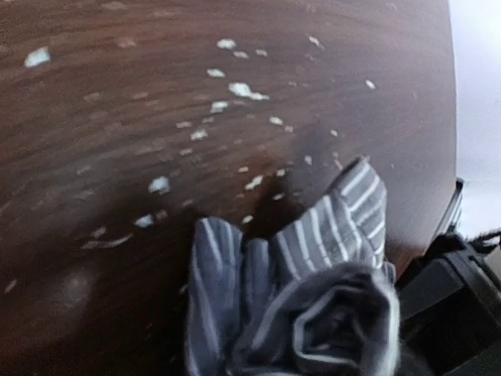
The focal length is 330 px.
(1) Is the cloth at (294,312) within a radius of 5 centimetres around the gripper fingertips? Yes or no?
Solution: yes
